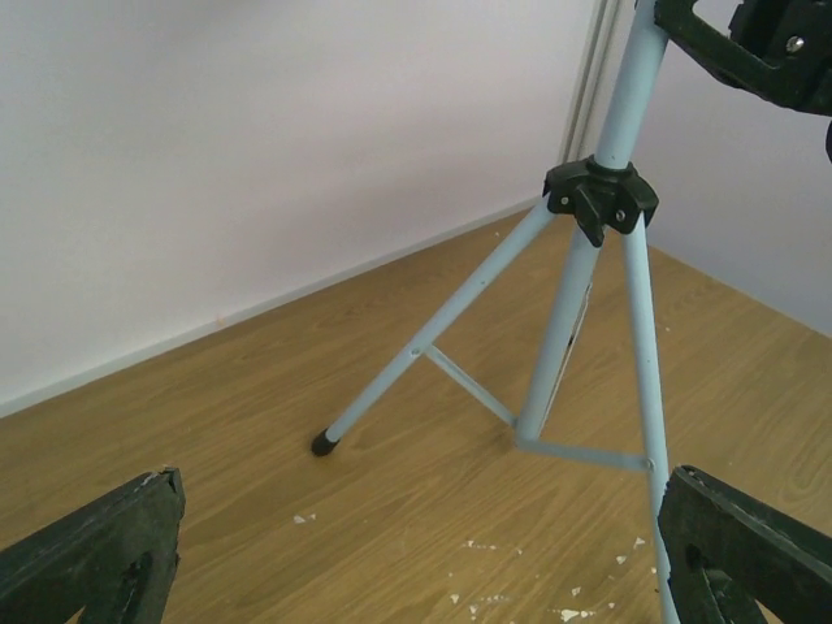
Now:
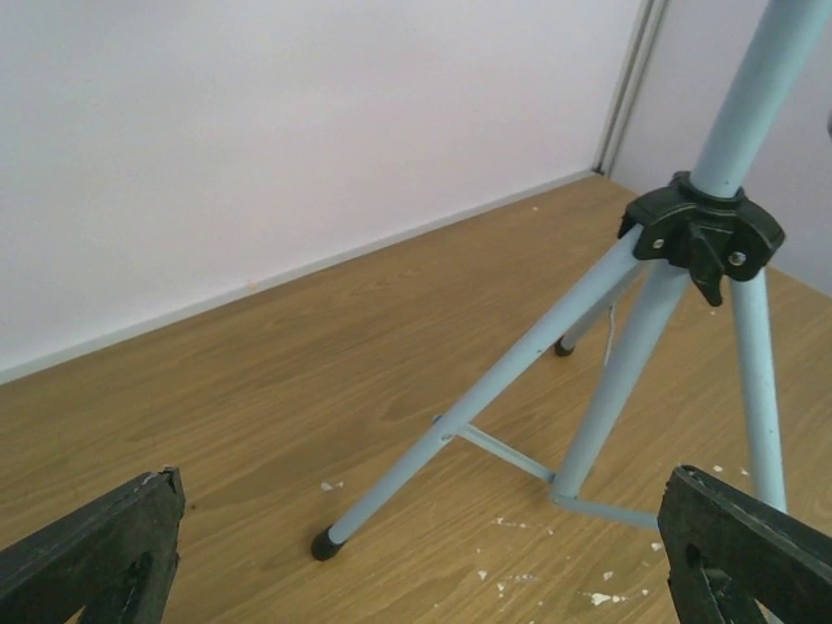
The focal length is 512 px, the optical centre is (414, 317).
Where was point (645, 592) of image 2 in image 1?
[611, 605]
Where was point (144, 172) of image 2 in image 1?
[109, 215]
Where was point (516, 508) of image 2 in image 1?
[486, 530]
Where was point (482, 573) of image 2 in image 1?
[455, 597]
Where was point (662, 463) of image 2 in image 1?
[623, 478]
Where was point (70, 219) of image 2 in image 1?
[34, 263]
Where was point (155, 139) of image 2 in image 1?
[119, 183]
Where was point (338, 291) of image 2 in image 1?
[307, 323]
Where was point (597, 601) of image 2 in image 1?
[566, 617]
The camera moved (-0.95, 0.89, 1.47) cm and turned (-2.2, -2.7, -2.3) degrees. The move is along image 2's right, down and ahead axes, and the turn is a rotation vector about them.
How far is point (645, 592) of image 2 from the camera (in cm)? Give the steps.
Same point in image 1: (611, 605)
Lens distortion: small
Corrected for the turn = (611, 605) rotated by (2.2, 2.7, 2.3) degrees = (623, 593)
Disparity in x = 623 - 645 = -22 px
Pixels from centre = 623 - 414 = 209 px
Depth = (focal length * move right - pixels from centre * move ahead) / disparity = (512 * (-0.95) - 209 * 1.47) / (-22) = (-486.4 - 307.23) / (-22) = -793.63 / (-22) = 36.1 cm
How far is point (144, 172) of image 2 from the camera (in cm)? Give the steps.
Same point in image 1: (109, 215)
Lens distortion: small
Corrected for the turn = (109, 215) rotated by (2.2, 2.7, 2.3) degrees = (143, 186)
Disparity in y = 186 - 172 = 14 px
Pixels from centre = 186 - 317 = -131 px
Depth = (focal length * move down - pixels from centre * move ahead) / disparity = (512 * 0.89 - (-131) * 1.47) / 14 = (455.68 - (-192.57)) / 14 = 648.25 / 14 = 46.3 cm
